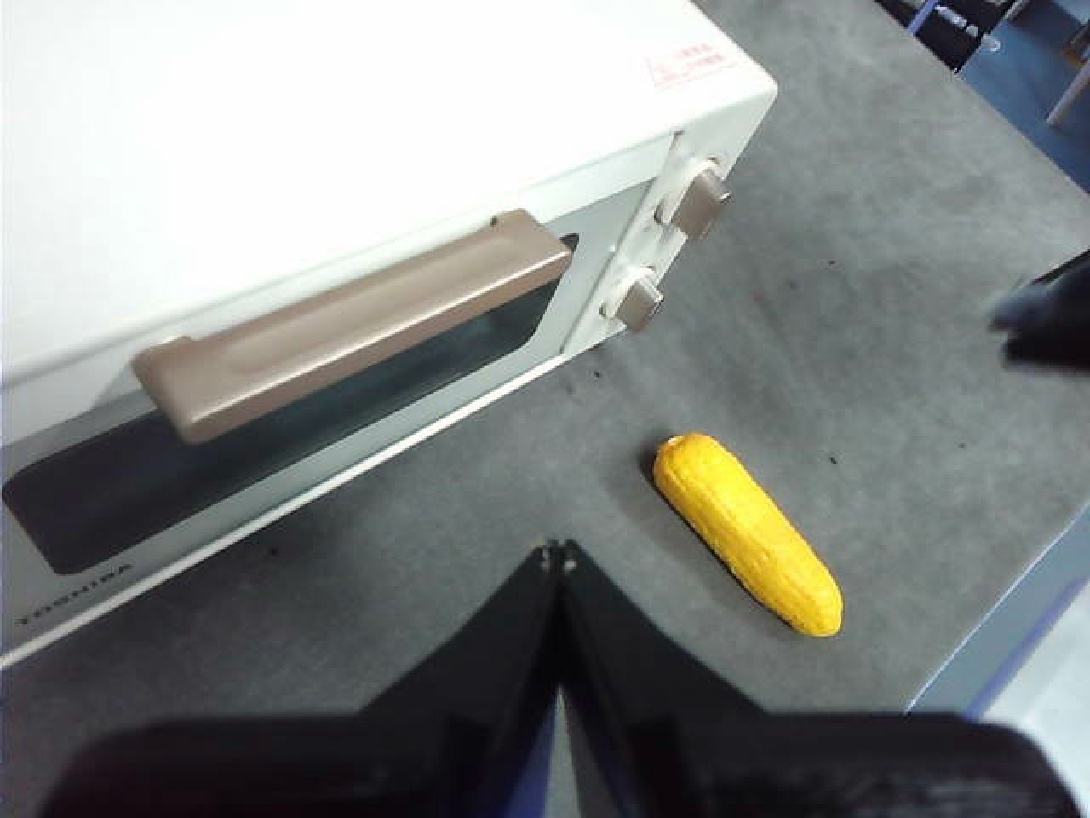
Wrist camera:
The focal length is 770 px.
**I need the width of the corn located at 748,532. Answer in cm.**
4.5 cm

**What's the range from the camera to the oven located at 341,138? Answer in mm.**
248 mm

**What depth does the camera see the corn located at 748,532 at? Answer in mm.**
429 mm

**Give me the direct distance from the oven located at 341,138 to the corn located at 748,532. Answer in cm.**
29.6 cm

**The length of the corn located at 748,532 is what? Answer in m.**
0.141 m

